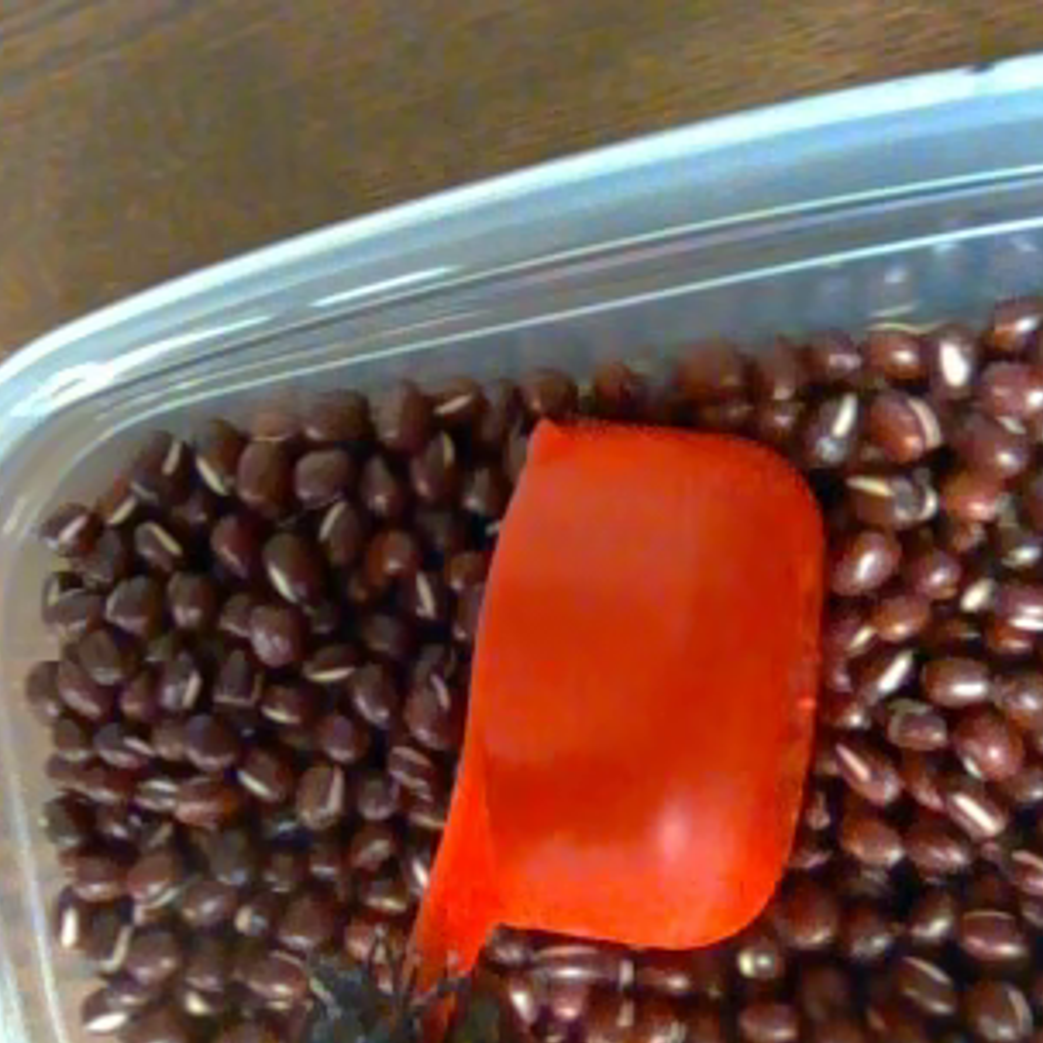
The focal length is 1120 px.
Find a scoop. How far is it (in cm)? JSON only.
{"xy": [645, 638], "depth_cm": 10.3}
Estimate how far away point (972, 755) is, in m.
0.107
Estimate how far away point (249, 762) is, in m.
0.125
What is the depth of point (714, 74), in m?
0.153
